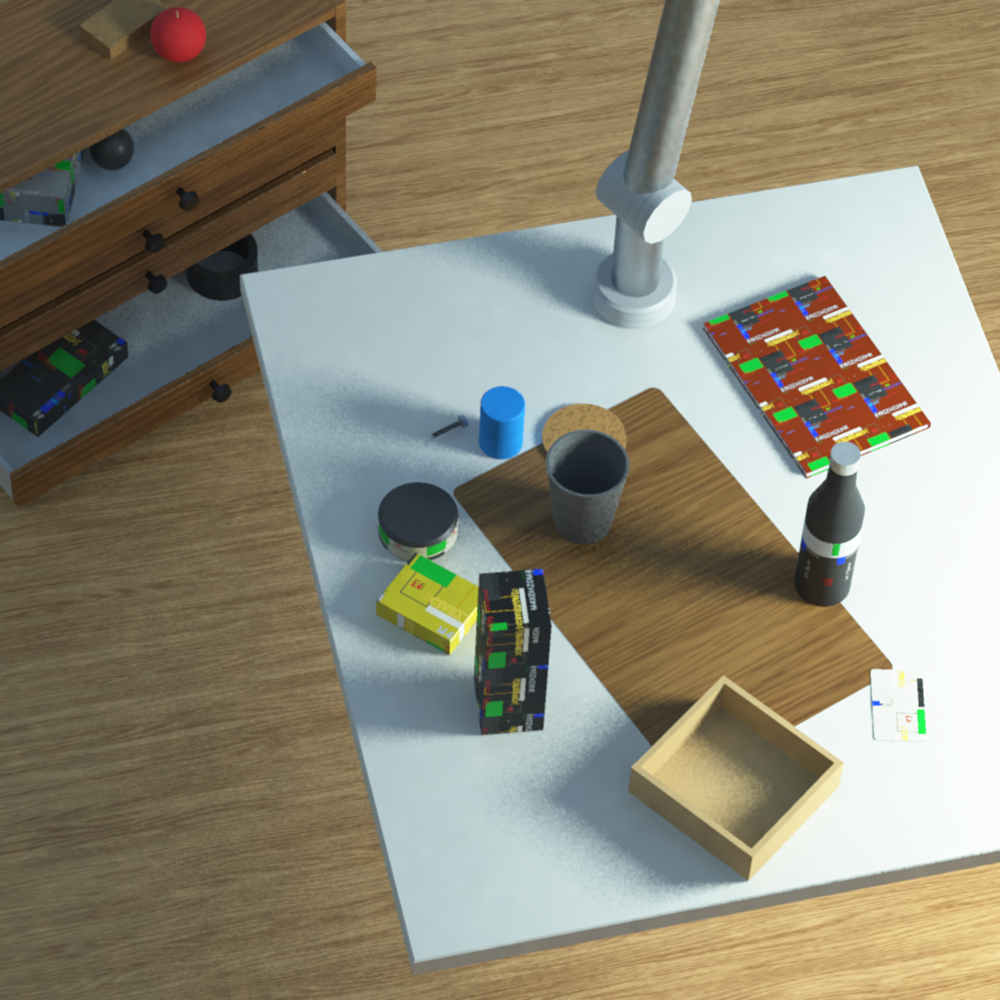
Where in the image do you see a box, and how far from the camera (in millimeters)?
[430,603], 3919 millimeters

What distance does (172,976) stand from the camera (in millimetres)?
4498

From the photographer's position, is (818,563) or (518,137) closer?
(818,563)

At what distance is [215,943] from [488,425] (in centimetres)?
85.9

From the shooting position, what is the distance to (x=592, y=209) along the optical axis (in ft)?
17.117

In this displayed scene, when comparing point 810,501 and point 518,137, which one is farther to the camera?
point 518,137

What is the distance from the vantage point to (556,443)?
3.948 meters

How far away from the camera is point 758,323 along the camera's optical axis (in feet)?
13.686

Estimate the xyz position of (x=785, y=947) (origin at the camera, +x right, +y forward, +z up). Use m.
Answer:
(0.344, 4.549, -0.540)

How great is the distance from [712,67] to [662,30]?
59.98 inches

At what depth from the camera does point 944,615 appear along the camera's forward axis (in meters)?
3.964

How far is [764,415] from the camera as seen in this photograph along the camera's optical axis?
4108 millimetres

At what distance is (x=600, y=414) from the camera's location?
4097 millimetres

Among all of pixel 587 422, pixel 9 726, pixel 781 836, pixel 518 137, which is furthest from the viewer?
pixel 518 137

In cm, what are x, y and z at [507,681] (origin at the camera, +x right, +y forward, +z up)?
(0.8, 378.0, -18.2)

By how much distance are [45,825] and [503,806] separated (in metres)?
0.984

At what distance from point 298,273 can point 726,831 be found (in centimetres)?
86.7

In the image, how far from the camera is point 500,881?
375.8 cm
